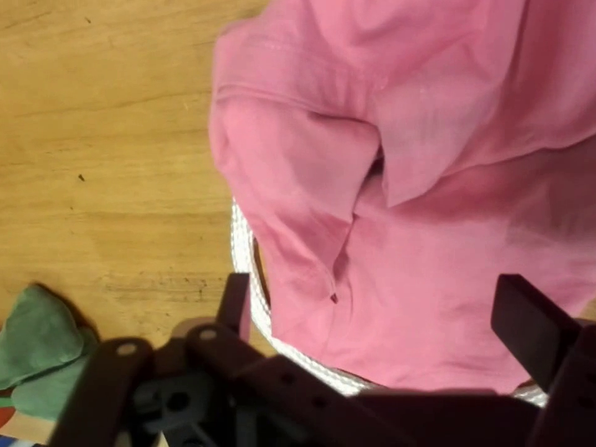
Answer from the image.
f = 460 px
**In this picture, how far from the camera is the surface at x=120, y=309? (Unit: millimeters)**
Estimated at 334 mm.

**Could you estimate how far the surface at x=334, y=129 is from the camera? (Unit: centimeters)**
It's about 17.0 cm away.

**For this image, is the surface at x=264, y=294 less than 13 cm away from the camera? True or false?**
false

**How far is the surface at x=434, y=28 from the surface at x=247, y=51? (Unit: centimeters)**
roughly 6.3 cm

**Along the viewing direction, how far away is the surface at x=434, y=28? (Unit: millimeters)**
152 mm, roughly.

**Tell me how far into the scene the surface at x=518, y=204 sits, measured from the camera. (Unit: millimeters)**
Approximately 175 mm.

